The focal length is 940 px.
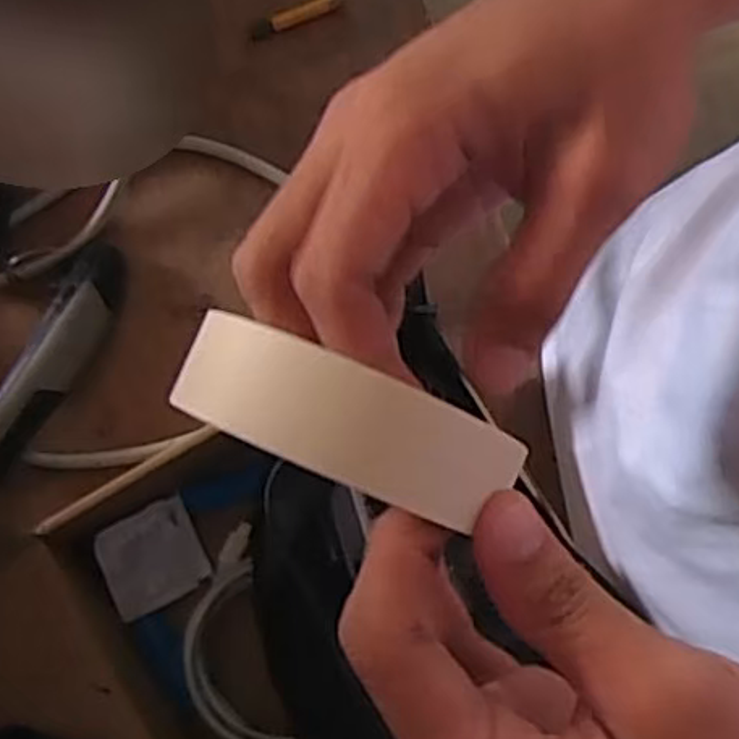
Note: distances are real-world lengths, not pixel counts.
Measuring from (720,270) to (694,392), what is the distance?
47 millimetres

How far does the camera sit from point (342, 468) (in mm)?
197

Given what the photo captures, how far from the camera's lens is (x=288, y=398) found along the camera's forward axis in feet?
0.661

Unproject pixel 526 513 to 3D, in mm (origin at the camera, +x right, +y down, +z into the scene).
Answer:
(37, 34, 219)

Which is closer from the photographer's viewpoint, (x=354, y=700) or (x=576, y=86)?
(x=576, y=86)

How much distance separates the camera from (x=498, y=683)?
0.811 feet

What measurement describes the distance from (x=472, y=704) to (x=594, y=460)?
0.719 feet

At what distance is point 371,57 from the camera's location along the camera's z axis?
0.543m

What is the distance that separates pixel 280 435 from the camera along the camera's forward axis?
0.200 meters

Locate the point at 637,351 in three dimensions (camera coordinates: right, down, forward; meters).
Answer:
(0.107, -0.007, 0.376)

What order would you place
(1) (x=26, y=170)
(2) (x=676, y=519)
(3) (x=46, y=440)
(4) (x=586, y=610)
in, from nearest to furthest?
(4) (x=586, y=610) → (2) (x=676, y=519) → (3) (x=46, y=440) → (1) (x=26, y=170)

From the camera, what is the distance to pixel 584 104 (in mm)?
225

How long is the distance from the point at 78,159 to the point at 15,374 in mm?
192

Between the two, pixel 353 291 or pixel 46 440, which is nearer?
pixel 353 291

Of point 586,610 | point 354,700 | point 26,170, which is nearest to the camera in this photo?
point 586,610

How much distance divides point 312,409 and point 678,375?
19.6cm

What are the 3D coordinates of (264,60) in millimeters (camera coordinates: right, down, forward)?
(-60, -174, 538)

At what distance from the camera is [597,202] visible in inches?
9.07

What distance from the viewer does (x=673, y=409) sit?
34.8 cm

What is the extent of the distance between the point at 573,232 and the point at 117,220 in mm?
352

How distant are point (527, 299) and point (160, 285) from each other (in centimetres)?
31.4

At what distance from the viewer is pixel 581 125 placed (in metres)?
0.226

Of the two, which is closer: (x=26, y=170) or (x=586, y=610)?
(x=586, y=610)
